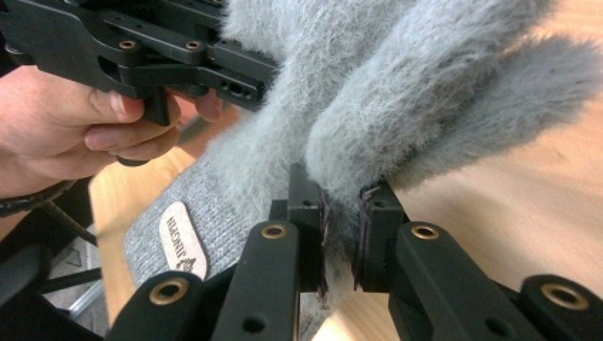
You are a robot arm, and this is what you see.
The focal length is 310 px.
depth of the spot at column 425, row 104 - 7.7cm
the spot at column 414, row 149 distance to camera - 8.6cm
shallower of the spot at column 444, row 138 and the spot at column 218, row 54 - the spot at column 444, row 138
the spot at column 406, row 155 distance from lens - 8.7cm
the spot at column 263, row 33-to-spot at column 73, row 105 depth gap - 2.0cm
Euclidean distance the spot at column 263, row 33 to the spot at column 406, row 155 - 7.4cm
the spot at column 425, row 104 → the spot at column 414, row 149 length - 1.4cm
